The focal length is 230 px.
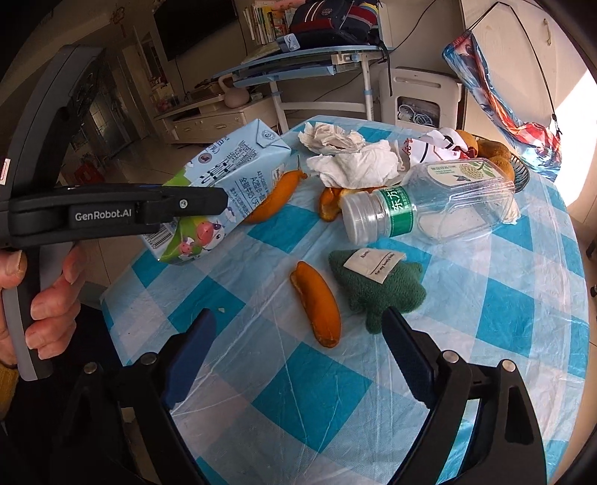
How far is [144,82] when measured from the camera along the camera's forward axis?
232.1cm

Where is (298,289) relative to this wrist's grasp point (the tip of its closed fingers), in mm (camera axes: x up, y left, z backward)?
(8, 1, -36)

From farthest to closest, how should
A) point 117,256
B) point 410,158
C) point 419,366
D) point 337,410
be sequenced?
point 117,256, point 410,158, point 337,410, point 419,366

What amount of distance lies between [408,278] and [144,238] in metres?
0.172

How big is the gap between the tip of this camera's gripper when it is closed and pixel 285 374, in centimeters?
4.5

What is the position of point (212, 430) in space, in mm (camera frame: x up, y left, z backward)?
(-119, 57, -109)

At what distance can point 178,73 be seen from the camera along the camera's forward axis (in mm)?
1680

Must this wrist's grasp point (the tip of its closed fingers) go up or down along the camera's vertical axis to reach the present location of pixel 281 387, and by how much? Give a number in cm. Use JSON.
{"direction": "down", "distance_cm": 5.1}

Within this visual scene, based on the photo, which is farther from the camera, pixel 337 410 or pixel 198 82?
pixel 198 82

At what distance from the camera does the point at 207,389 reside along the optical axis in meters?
0.130

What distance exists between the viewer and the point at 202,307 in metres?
0.178

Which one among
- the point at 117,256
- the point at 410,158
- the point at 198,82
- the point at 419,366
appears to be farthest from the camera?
the point at 198,82

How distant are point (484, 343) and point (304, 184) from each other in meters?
0.241

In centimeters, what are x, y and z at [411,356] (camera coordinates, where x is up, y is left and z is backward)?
(-4.1, -4.4, -7.5)

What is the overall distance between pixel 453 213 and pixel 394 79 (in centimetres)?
92.6

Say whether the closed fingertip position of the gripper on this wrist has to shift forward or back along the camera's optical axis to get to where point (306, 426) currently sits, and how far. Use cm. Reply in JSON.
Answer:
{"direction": "back", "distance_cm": 2.2}

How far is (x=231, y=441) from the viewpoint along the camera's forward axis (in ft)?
0.339

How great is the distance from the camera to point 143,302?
19.1cm

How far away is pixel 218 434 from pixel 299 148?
35.8cm

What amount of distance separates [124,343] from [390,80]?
110.0cm

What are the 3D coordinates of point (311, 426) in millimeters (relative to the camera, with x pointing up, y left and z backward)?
(-104, -8, -106)

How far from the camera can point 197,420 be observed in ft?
0.374

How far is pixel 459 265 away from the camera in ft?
0.508

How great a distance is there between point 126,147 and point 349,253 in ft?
17.565

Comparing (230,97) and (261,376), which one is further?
(230,97)

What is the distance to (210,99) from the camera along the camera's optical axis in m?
1.251

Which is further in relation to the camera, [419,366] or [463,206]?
[463,206]
